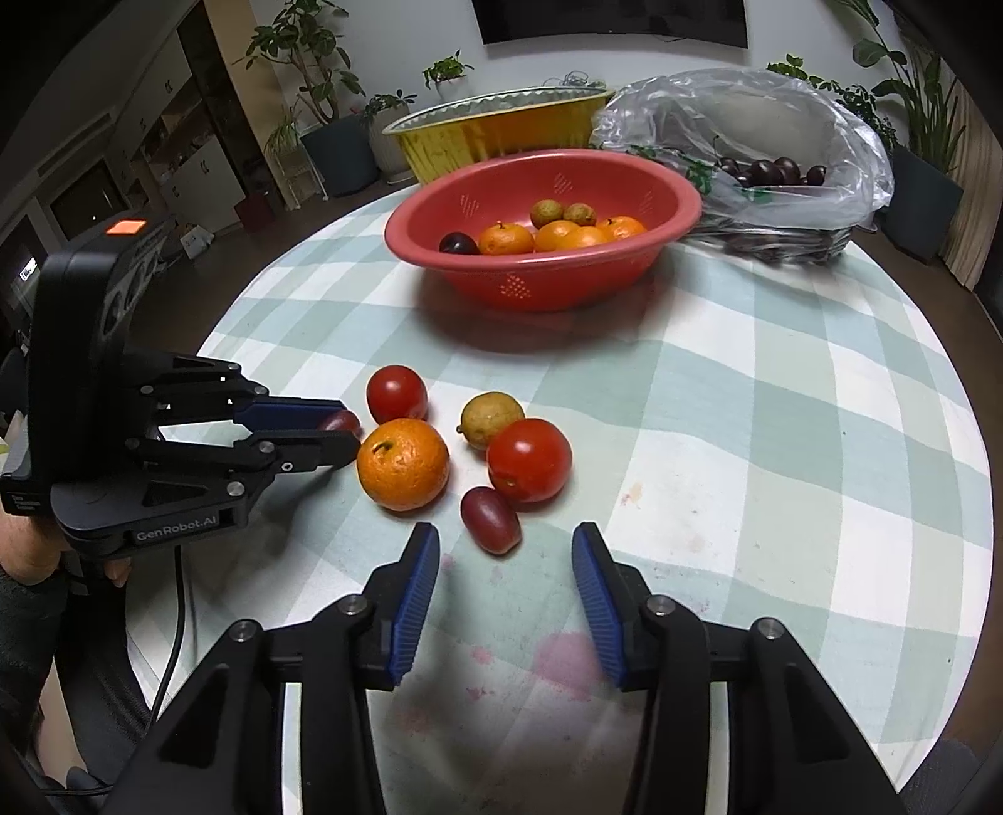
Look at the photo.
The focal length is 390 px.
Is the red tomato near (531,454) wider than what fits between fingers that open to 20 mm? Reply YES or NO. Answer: YES
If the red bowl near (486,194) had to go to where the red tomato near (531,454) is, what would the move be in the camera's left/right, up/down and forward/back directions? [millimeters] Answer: Right by 24 mm, then down by 200 mm, then back by 131 mm
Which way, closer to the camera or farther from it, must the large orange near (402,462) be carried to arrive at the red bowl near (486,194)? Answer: Farther
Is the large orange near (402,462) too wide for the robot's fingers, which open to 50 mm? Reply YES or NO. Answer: NO
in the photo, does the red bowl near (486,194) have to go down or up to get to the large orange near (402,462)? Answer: Down
